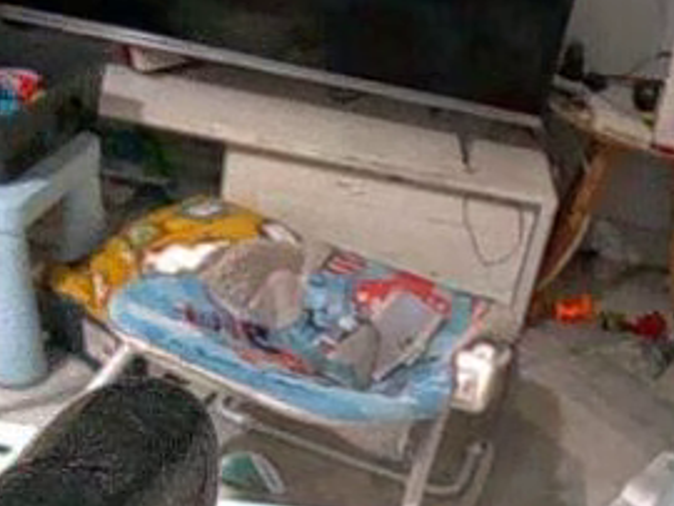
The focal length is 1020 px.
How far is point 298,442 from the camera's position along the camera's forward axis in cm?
135.6

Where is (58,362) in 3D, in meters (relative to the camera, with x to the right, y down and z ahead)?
(-0.378, 0.154, 1.450)

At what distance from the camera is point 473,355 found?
3.653ft

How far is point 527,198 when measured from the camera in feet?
5.250

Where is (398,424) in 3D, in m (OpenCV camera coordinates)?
(0.061, 0.170, 0.996)

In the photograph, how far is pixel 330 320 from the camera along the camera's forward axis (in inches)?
54.09

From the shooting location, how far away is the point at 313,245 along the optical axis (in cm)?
149.8

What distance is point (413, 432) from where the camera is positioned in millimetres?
1044

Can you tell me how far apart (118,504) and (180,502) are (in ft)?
0.041

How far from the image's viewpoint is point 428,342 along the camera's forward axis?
1.323 m

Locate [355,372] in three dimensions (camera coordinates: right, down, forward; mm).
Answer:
(25, 155, 1311)

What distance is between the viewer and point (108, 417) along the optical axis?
8.9 cm

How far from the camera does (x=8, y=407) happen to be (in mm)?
1354
